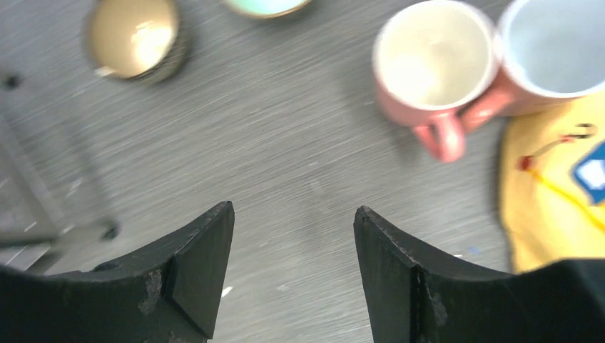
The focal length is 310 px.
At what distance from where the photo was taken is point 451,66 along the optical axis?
0.767 feet

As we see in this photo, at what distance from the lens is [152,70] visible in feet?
1.04

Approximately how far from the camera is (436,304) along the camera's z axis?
63 mm

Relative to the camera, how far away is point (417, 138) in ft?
1.04

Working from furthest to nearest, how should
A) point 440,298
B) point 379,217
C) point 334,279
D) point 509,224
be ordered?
point 334,279
point 509,224
point 379,217
point 440,298

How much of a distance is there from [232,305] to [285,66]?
0.27 metres

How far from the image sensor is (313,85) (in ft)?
1.12

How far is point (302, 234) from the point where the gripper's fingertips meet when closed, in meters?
0.19

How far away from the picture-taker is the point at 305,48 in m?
0.35

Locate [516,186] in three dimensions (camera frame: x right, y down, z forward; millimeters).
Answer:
(190, 9, 266)

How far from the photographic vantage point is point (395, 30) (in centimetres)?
22.6

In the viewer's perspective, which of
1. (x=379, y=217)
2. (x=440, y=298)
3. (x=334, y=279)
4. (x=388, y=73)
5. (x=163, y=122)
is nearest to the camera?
(x=440, y=298)

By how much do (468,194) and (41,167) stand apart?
52.1cm

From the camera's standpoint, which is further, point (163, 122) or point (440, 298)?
point (163, 122)

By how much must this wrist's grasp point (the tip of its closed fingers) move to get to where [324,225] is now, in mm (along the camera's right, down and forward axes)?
(31, 35, 178)

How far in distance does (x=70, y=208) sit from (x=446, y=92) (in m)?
0.45

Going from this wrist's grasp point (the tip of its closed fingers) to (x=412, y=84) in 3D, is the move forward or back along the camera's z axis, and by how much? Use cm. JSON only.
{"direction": "forward", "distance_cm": 9.3}

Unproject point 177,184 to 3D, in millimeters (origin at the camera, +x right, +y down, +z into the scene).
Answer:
(-144, 11, 365)

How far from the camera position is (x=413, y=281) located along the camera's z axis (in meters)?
0.08

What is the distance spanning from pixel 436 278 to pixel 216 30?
0.39 metres

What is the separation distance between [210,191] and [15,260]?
8.37 inches

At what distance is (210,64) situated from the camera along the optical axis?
369mm

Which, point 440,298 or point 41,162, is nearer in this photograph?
point 440,298

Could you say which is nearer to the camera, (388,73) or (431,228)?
(388,73)

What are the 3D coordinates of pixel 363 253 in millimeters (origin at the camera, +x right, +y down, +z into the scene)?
(28, 33, 131)

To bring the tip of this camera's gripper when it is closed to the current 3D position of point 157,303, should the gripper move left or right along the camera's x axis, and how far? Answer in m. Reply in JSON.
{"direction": "left", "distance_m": 0.030}

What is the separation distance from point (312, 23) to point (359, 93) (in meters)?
0.10
